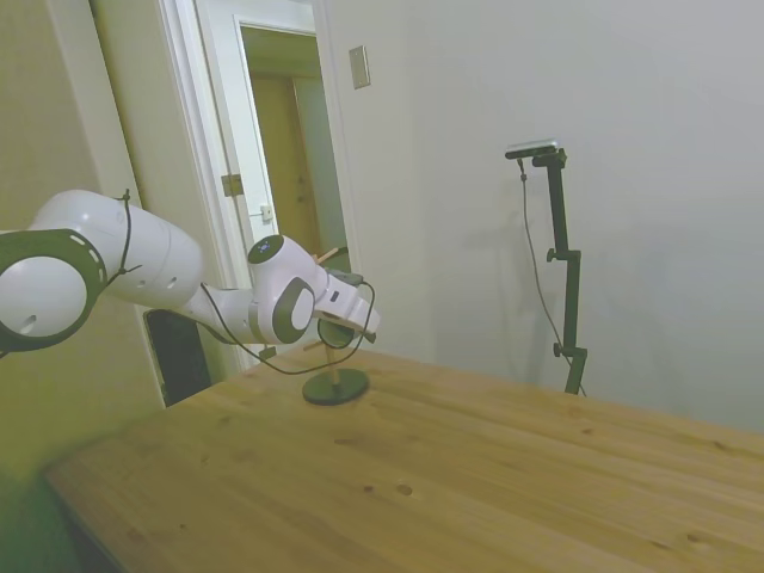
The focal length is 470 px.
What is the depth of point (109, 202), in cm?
51.8
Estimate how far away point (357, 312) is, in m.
0.856
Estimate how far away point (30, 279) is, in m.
0.388
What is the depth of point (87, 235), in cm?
48.4
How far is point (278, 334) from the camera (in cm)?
74.3
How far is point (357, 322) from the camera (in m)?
0.855
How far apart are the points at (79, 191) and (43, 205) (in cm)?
3.7
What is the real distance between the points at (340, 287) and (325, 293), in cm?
3.1
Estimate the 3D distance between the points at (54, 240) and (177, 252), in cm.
15.1
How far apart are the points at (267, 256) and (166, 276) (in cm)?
21.3
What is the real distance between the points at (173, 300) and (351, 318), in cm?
33.9
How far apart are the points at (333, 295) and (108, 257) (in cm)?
40.7
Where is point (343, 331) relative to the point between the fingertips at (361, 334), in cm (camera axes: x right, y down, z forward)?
-3.9, -0.8, 0.0
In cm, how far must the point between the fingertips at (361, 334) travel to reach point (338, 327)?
5.4
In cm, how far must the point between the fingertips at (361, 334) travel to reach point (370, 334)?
5.7
